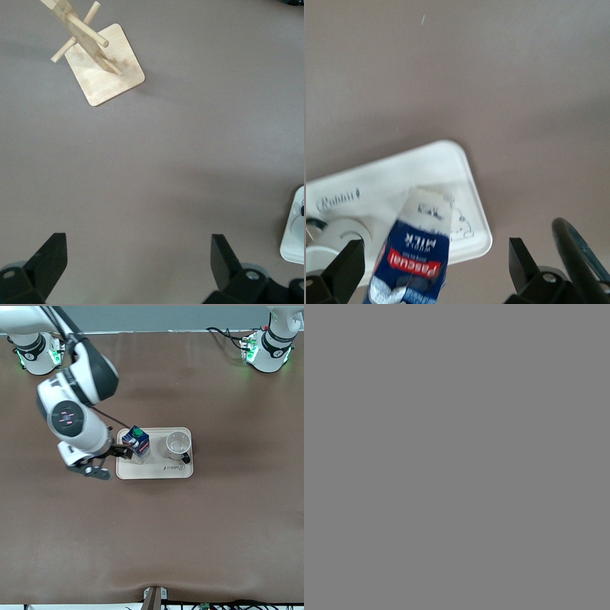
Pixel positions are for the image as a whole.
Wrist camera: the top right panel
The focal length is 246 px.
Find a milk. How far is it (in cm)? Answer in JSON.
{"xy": [417, 254], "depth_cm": 24.6}
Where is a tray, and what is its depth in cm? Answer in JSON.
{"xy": [431, 164], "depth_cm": 39.2}
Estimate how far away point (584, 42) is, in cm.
33.4
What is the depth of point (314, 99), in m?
0.371
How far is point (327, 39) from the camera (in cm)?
34.4
